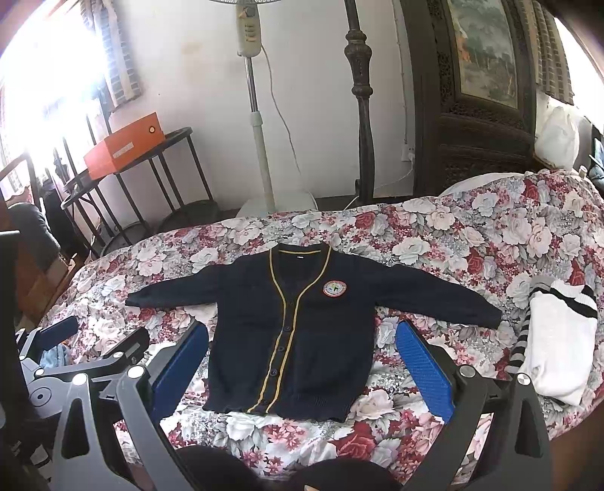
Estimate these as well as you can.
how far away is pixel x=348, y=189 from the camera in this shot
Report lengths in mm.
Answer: 1005 mm.
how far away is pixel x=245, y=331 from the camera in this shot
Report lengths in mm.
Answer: 435 mm.
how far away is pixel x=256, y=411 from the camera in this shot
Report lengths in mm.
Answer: 310 mm.
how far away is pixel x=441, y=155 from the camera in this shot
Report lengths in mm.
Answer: 704 mm.
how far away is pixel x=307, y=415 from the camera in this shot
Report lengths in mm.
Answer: 301 mm.
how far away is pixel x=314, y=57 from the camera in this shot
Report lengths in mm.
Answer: 634 mm.
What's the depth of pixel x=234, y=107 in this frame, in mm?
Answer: 783 mm.
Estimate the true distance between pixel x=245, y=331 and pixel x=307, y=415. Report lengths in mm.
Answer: 206 mm.
